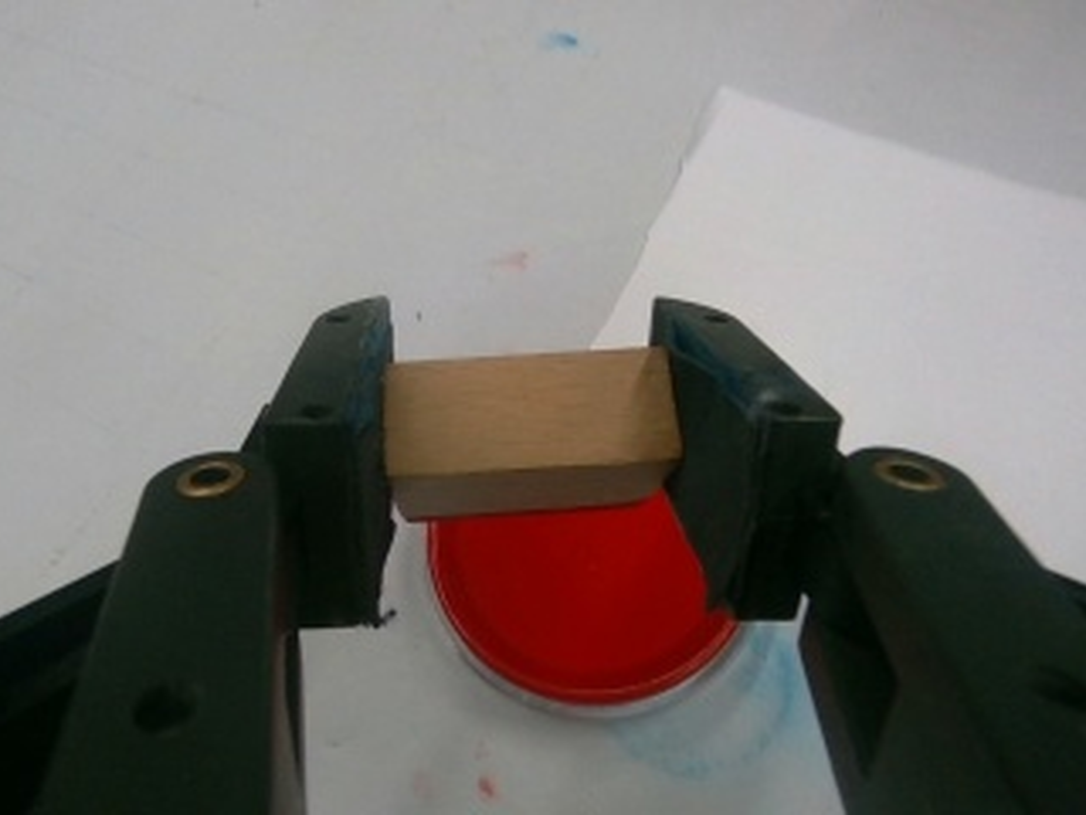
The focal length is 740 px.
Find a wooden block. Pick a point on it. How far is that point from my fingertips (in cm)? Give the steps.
Where the fingertips would meet: pixel (514, 375), depth ≈ 10.8 cm
Wooden block: pixel (537, 432), depth ≈ 8.5 cm
Forward = object depth - fingertip depth = 8.5 - 10.8 = -2.3 cm
Right of the fingertips ≈ 0.2 cm
Down from the fingertips ≈ 0.7 cm
Straight-line distance = √(forward² + right² + down²) = √((-2.3)² + 0.2² + 0.7²) = 2.4 cm
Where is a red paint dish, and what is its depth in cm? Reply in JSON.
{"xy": [568, 585], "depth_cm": 16.6}
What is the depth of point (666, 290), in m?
0.210
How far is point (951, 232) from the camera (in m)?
0.205
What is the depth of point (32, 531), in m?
0.207
